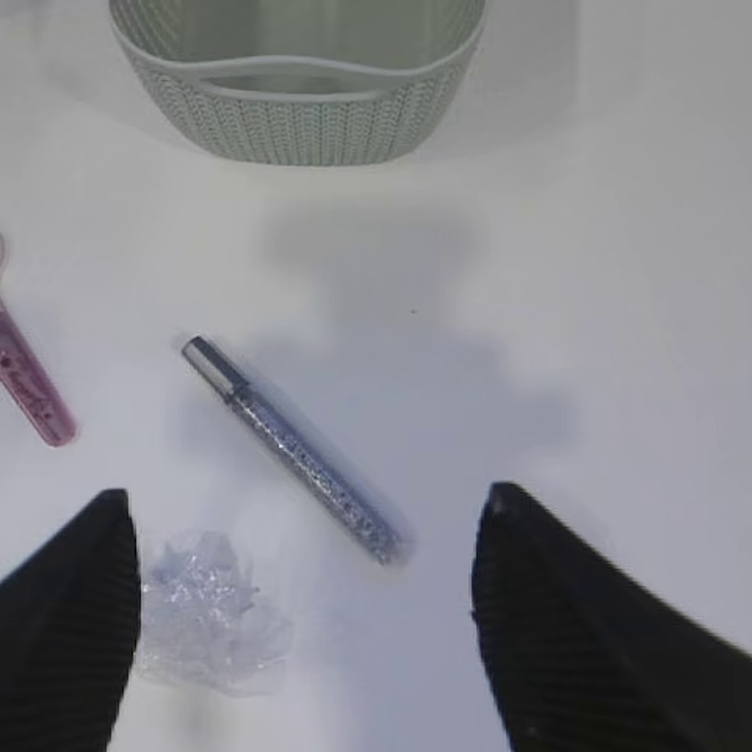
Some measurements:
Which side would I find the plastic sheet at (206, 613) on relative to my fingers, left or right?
Easy: left.
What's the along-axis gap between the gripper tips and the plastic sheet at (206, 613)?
Around 14.7 centimeters forward.
